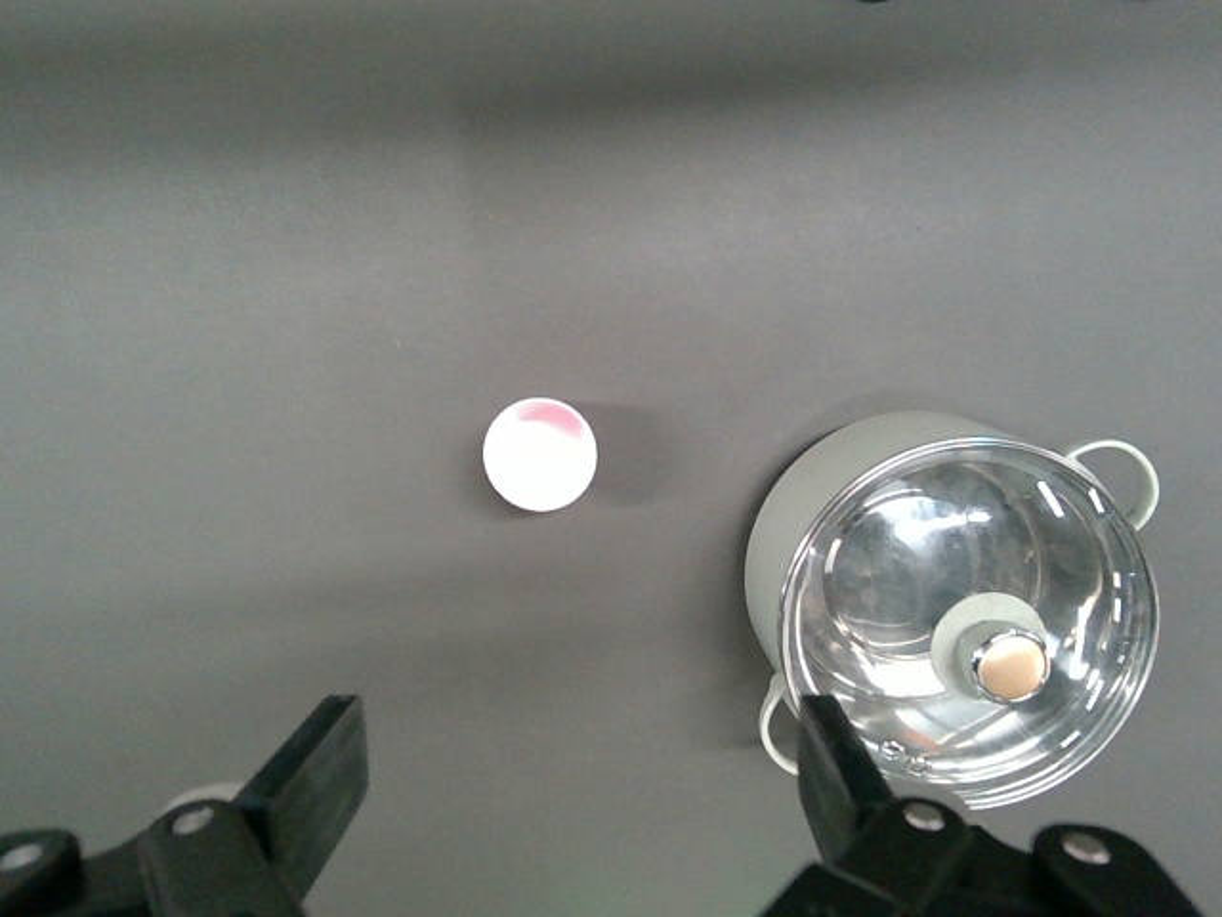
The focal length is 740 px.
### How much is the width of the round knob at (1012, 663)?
4.5 cm

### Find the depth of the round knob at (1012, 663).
41.6 cm

